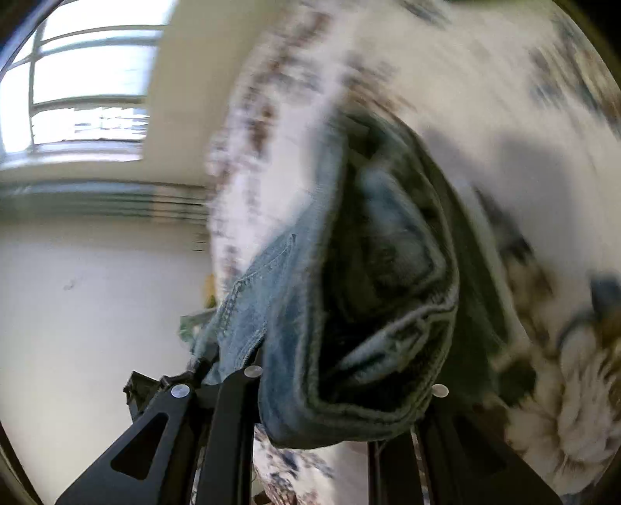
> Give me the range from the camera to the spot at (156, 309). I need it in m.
Looks like 1.56 m.
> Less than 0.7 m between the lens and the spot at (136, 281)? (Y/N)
N.
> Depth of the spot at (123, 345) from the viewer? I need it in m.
It's roughly 1.31 m from the lens.
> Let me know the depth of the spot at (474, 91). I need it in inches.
Somewhere near 3 in.
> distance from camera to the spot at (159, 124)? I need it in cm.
The camera is 118 cm from the spot at (159, 124).
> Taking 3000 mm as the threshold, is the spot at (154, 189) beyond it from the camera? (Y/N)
N.
